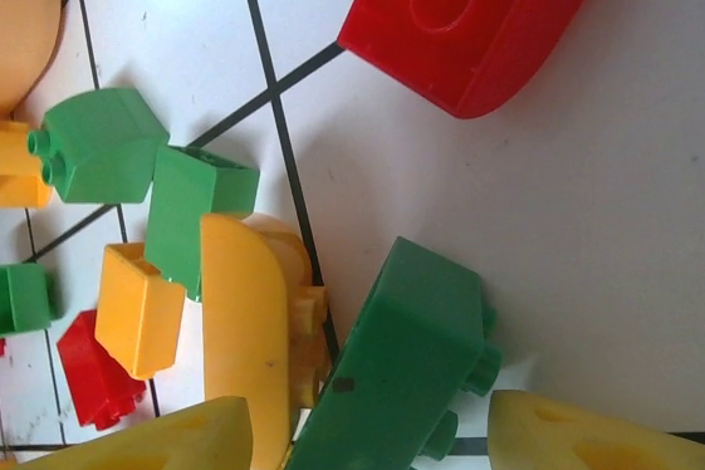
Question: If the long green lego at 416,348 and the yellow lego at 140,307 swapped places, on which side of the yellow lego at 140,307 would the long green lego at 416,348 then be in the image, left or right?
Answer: left

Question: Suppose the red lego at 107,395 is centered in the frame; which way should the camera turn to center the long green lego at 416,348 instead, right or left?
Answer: right

